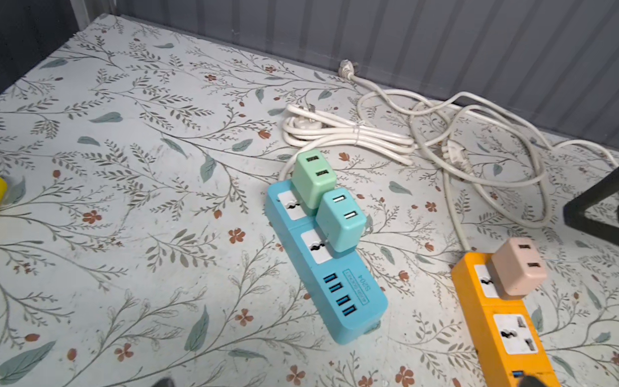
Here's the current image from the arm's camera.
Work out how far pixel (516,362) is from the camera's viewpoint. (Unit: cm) 26.9
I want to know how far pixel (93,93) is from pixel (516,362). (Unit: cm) 52.5
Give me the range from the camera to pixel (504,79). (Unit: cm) 57.7
